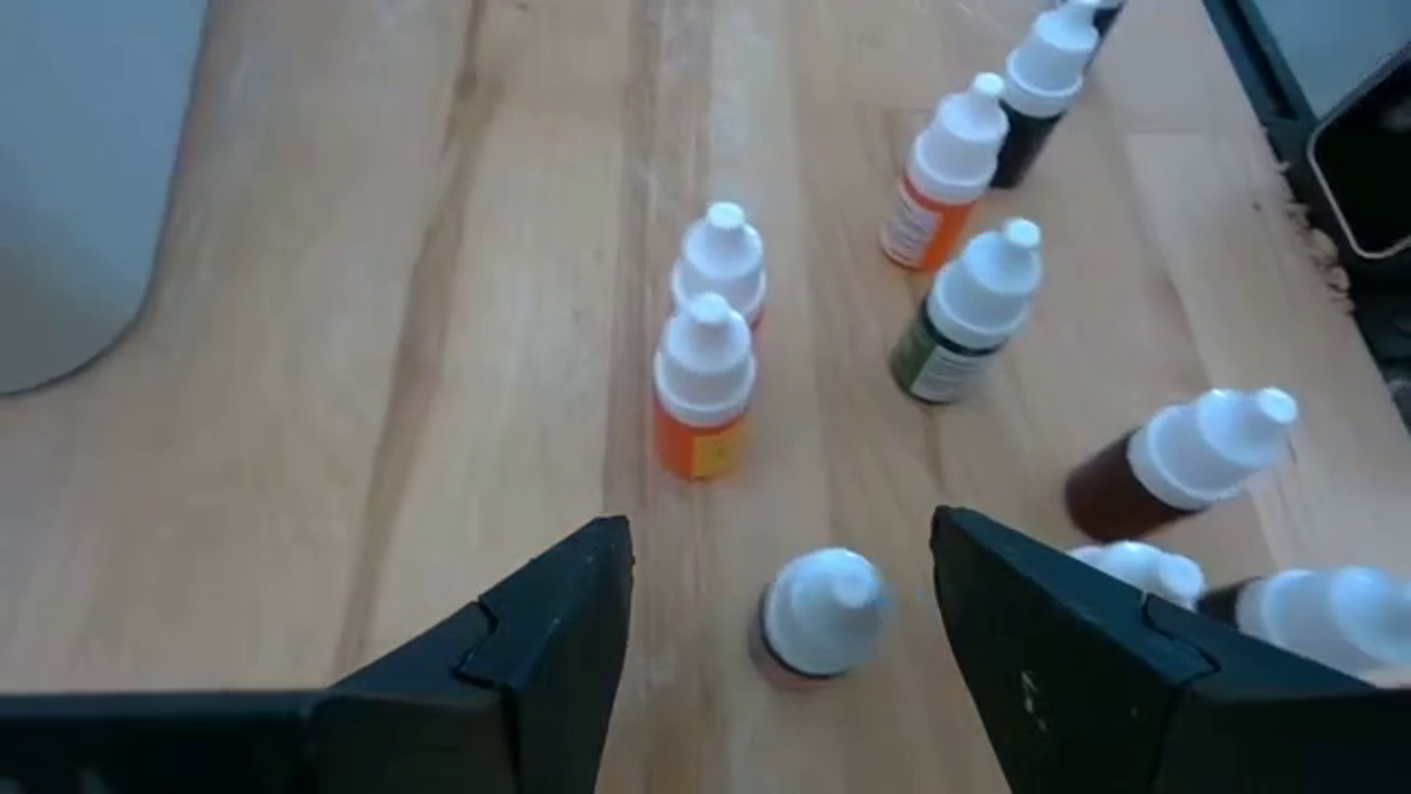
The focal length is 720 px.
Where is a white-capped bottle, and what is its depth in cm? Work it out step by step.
Position in the image: (821, 612)
Opposite edges: (781, 569), (854, 666)
Span in the image = √((854 - 781)² + (666 - 569)²) = 121 px
Real span ≈ 1.8 cm
Depth = focal length · real span / span in the image = 720 · 1.8 / 121 = 10.7 cm
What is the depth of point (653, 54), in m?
0.209
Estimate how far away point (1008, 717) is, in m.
0.085
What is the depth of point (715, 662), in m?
0.137
